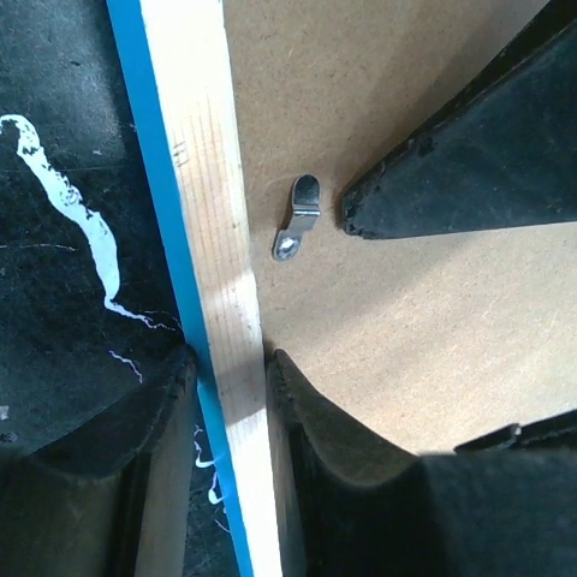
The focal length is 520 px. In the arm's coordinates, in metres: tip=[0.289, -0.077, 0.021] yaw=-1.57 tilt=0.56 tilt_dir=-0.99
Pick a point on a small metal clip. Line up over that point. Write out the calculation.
Small metal clip: at (305, 185)
Where the gripper would land: (230, 355)
Offset right in the image ≈ 0.017 m
Offset up in the image ≈ 0.050 m
Image right, in the arm's axes = (cos(yaw), sin(yaw)) = (cos(-1.57), sin(-1.57)) = (0.001, -1.000)
Image up, in the arm's axes = (-sin(yaw), cos(yaw)) = (1.000, 0.001)
Move = offset right · image right + offset up · image up = 0.017 · (0.001, -1.000) + 0.050 · (1.000, 0.001) = (0.050, -0.017) m
Goal = tip + move = (0.289, -0.077) + (0.050, -0.017) = (0.339, -0.094) m
Length of the move = √(0.050² + (-0.017)²) = 0.053 m
Lined up before moving (within 0.02 m)? 0.053 ≥ 0.02, so no
